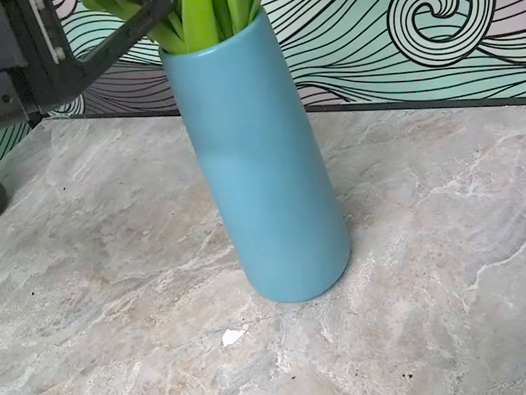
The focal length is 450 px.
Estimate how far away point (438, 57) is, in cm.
53.6
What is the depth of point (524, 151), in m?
0.45
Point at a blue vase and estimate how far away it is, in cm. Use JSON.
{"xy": [242, 111], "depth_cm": 27.9}
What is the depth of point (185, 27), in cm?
25.5
